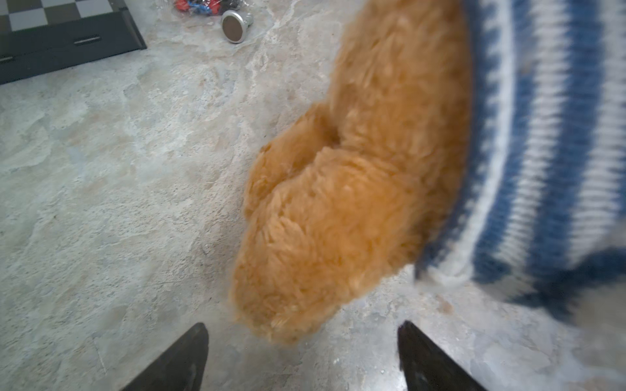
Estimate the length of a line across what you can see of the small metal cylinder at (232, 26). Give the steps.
True span ≈ 3.1 cm
Endpoints: (220, 24), (247, 29)
Span in pixels = √((247 - 220)² + (29 - 24)²) = 27 px
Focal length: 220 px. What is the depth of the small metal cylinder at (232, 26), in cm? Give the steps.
Distance from the camera = focal length × true span / span in pixels = 220 × 3.1 / 27 = 25.3 cm
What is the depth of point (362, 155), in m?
0.07
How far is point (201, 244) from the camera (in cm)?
17.4
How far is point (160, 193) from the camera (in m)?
0.19
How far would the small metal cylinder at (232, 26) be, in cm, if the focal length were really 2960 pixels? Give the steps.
Distance from the camera = focal length × true span / span in pixels = 2960 × 3.1 / 27 = 339.9 cm
